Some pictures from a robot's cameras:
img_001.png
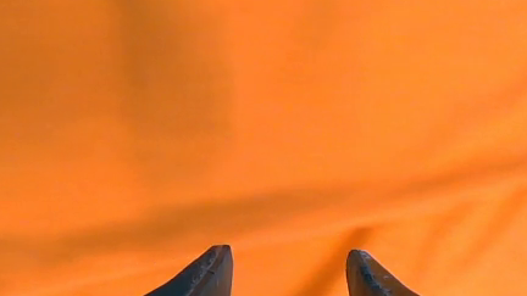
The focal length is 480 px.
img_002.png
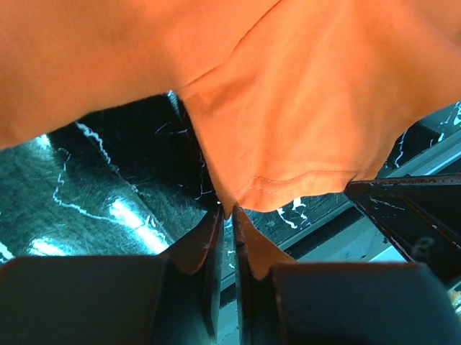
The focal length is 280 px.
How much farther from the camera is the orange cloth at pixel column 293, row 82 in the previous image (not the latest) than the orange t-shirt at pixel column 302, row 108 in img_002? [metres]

0.087

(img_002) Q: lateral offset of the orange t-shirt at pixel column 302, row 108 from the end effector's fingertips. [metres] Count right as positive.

0.035

